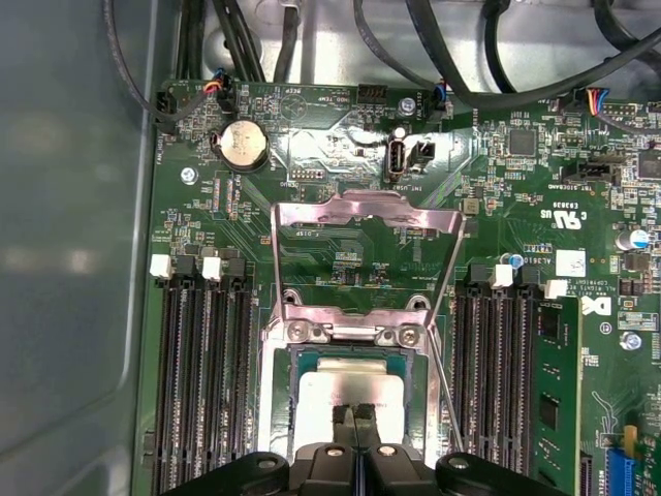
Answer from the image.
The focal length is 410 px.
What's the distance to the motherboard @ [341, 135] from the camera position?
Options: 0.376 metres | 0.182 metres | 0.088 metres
0.182 metres
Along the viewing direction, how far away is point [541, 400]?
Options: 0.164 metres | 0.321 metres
0.164 metres
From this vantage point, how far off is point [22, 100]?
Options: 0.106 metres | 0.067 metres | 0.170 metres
0.106 metres
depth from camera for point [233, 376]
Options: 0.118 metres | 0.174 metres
0.174 metres
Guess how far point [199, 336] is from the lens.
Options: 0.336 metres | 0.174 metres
0.174 metres
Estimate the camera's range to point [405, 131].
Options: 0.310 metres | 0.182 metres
0.182 metres
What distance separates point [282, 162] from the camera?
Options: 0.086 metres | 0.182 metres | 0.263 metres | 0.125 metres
0.182 metres
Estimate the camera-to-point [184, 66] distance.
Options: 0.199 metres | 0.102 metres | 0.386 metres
0.199 metres
